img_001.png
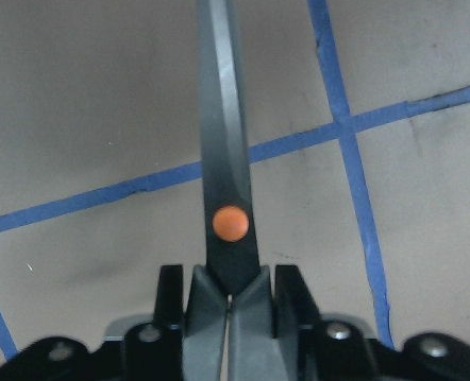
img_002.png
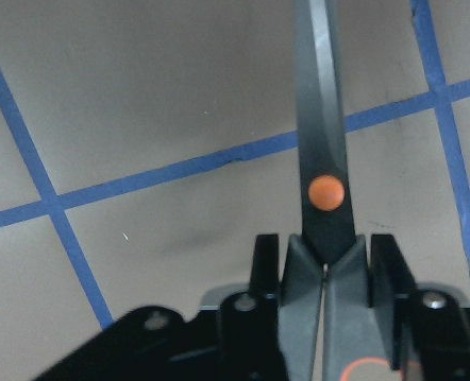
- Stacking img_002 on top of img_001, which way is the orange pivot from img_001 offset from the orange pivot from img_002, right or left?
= left
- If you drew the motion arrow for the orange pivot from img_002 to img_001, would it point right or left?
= left
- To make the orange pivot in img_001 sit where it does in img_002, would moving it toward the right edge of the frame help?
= yes
